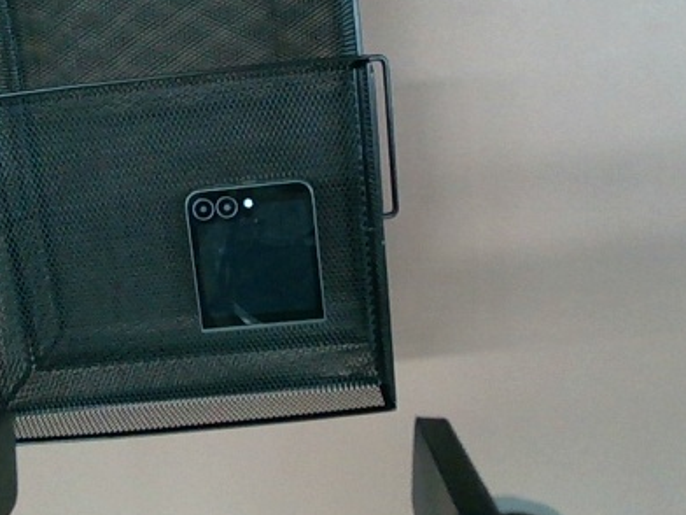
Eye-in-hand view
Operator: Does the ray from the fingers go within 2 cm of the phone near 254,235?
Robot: Yes.
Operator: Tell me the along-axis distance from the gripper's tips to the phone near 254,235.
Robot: About 219 mm.
